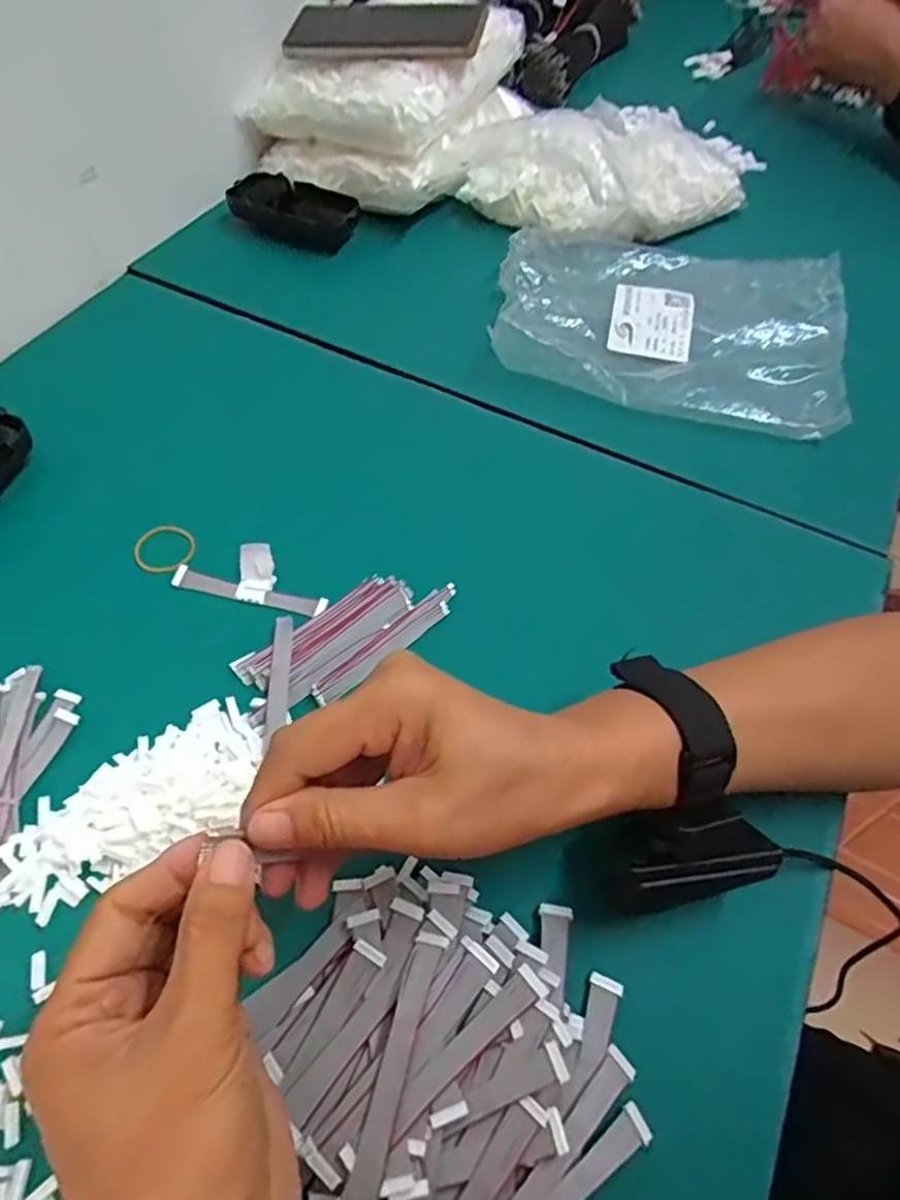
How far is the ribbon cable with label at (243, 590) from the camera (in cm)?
38.4
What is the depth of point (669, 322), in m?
0.497
